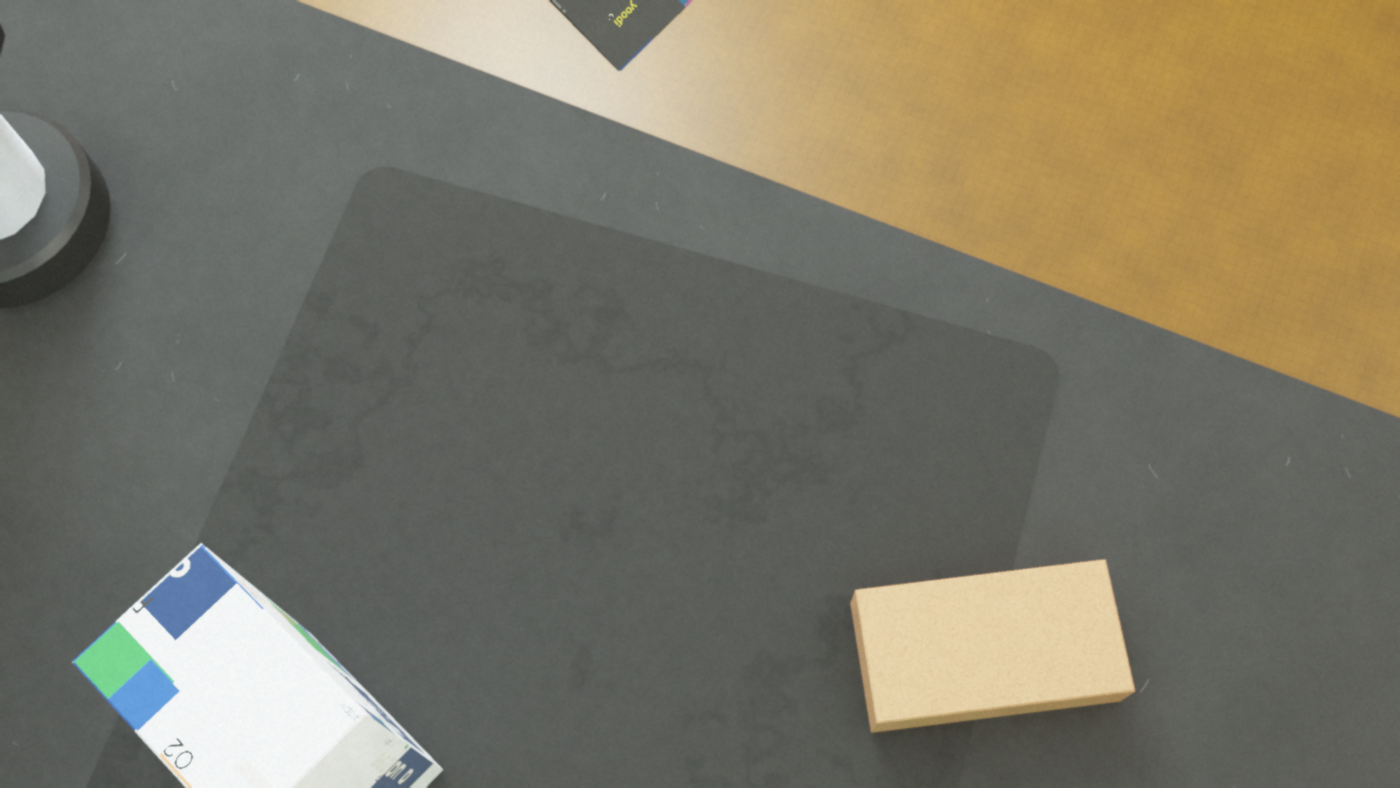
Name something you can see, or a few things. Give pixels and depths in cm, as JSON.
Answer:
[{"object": "box", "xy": [990, 646], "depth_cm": 68.6}]

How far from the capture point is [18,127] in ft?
2.57

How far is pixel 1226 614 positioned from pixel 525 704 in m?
0.34

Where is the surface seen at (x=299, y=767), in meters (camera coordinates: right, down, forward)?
(-0.143, 0.133, 0.539)

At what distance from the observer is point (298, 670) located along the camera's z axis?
551 mm

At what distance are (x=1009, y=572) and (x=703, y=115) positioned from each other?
0.98 m

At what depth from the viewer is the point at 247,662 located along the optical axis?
21.75 inches

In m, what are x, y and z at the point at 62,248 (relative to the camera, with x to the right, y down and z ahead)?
(-0.322, -0.073, 0.762)

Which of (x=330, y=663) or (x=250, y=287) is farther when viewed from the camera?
(x=250, y=287)

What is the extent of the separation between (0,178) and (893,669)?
1.589 feet

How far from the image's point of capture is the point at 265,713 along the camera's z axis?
0.55 m

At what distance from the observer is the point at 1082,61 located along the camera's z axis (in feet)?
5.27

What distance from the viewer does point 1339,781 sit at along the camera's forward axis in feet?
2.27

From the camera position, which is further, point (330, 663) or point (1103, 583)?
point (1103, 583)

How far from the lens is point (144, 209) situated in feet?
2.64

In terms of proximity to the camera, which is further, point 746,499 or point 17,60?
point 17,60

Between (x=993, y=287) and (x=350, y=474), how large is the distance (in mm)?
341

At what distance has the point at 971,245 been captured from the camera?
153.1cm
